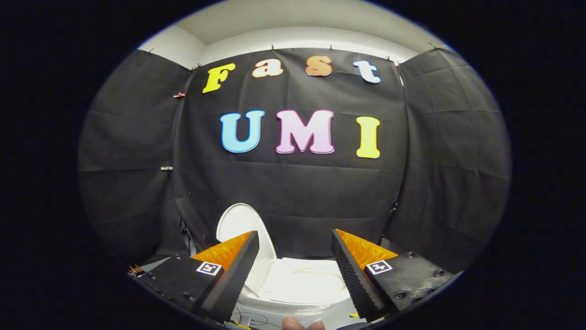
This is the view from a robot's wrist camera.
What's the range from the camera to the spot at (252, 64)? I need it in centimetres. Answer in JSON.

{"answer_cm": 88.4}

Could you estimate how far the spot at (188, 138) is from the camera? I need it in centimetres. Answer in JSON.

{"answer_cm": 96.0}

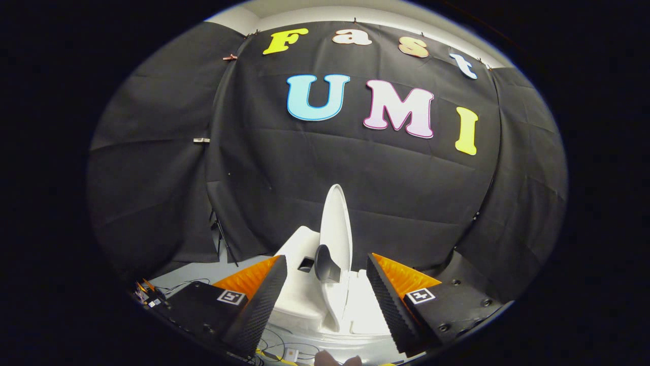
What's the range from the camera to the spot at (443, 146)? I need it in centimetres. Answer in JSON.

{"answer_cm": 68.6}

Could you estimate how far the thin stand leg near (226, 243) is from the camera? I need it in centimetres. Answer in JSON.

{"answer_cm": 95.3}

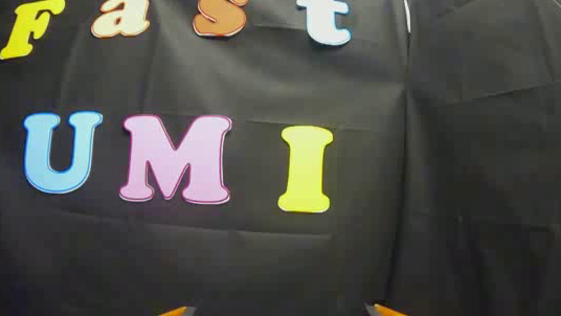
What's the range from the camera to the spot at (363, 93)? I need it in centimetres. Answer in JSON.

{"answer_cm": 108.8}

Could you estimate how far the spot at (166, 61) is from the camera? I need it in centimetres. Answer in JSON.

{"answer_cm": 108.1}

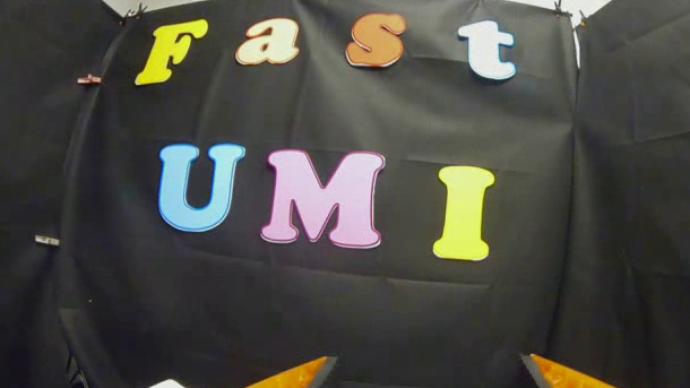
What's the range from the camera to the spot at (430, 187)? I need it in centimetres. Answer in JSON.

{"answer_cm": 101.8}

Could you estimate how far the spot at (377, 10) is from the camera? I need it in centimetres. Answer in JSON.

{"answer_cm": 116.7}

